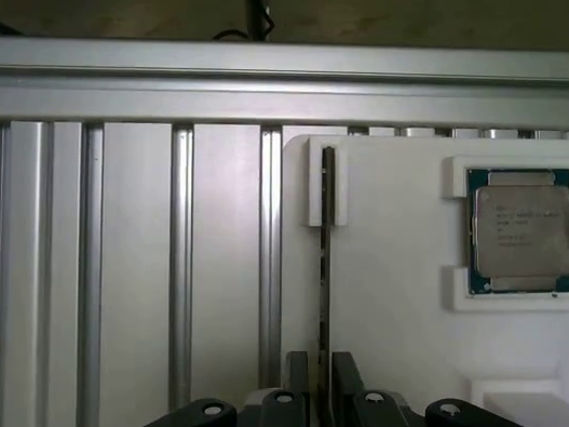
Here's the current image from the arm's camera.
The estimated distance from the bench @ (85, 266) to the white holder @ (517, 386) is 19.2 cm.
The distance of the point at (26, 305) from the point at (56, 144) is about 7.0 cm.
From the camera, the point at (348, 23) is more distant than the white holder @ (517, 386) by 88.8 cm.
The bench @ (85, 266) sits 18.5 cm from the camera.
